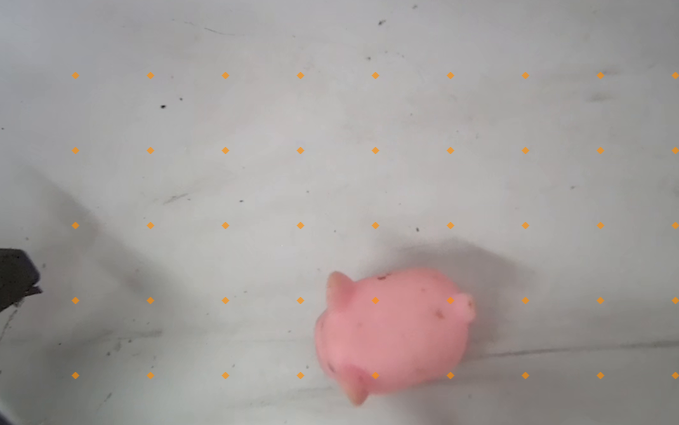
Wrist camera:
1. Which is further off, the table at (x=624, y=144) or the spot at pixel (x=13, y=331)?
the spot at pixel (x=13, y=331)
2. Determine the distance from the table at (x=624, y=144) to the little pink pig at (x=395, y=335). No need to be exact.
8 centimeters
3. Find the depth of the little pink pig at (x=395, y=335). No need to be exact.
11 centimeters
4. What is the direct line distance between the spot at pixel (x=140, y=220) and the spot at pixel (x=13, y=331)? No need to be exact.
9 centimeters
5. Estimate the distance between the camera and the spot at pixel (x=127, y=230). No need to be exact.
19 centimeters
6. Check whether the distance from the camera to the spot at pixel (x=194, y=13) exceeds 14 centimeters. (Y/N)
Y
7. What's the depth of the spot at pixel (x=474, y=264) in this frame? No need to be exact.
13 centimeters
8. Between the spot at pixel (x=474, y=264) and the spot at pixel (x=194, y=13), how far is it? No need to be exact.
17 centimeters
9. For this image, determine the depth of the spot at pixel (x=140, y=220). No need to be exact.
19 centimeters
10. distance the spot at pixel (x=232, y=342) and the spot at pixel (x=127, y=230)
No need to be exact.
7 centimeters
